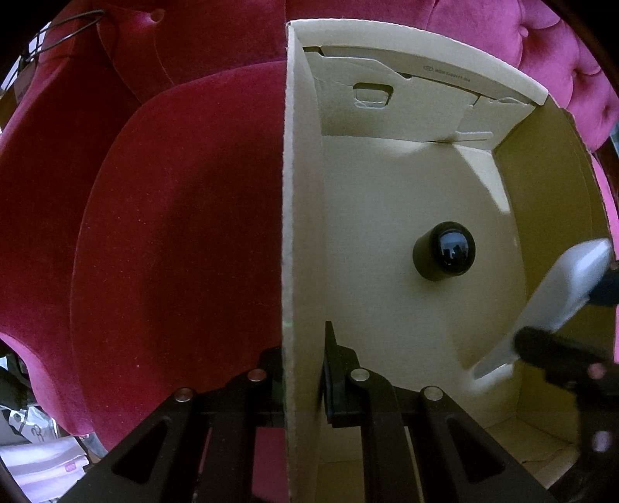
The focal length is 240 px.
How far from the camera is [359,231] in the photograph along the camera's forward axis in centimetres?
16.7

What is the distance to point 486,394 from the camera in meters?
0.14

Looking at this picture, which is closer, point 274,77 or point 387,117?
point 387,117

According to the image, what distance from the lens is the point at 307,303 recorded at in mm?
71

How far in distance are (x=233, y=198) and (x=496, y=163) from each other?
0.26 meters

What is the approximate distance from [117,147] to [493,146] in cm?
45.8

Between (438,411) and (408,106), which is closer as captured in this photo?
(438,411)

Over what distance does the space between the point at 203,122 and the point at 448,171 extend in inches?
9.92

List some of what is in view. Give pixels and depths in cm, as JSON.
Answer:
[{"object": "crimson velvet tufted armchair", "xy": [174, 231], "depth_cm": 18.0}, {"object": "cardboard box", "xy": [444, 185], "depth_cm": 17.1}]

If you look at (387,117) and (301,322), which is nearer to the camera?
(301,322)

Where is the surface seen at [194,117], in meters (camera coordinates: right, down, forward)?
(-0.127, -0.171, 0.213)

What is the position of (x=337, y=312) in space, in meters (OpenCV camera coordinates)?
(0.022, 0.031, 0.158)

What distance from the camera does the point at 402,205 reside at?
16.9cm

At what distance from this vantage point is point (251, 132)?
198mm

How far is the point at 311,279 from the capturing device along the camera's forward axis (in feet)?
0.25

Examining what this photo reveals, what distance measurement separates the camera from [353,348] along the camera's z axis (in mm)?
154

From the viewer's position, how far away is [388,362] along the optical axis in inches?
5.91

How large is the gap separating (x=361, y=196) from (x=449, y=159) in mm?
102
